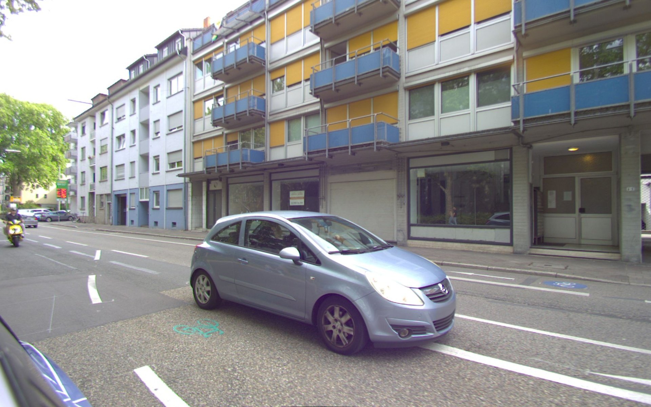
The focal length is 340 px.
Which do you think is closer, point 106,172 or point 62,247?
point 62,247

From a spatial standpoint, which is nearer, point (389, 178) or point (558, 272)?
point (558, 272)

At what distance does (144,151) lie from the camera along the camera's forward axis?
1130 inches

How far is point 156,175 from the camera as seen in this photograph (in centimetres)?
2686

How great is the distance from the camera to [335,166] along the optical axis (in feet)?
49.3

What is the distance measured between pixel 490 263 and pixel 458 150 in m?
4.15

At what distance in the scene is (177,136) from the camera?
24.7 metres

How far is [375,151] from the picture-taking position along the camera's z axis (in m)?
13.1

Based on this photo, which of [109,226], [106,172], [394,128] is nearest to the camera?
[394,128]

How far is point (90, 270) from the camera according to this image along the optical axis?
853cm

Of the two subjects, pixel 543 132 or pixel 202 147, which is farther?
pixel 202 147

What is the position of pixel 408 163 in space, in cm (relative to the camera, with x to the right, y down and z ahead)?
(334, -142, 1290)

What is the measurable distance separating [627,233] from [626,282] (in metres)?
4.87

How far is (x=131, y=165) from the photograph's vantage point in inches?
1205

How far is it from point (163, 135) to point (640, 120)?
88.2 feet

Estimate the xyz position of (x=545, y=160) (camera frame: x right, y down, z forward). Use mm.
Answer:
(8079, -1443, 12160)

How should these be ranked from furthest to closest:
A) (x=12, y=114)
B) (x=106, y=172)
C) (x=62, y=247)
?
(x=12, y=114), (x=106, y=172), (x=62, y=247)

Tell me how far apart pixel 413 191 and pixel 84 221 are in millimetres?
39368

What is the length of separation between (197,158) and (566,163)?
2083 centimetres

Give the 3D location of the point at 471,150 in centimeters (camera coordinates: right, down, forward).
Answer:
(509, -171, 1143)

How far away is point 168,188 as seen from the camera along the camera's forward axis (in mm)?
25552

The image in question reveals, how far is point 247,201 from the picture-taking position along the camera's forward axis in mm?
21955

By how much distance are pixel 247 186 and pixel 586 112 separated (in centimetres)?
1751
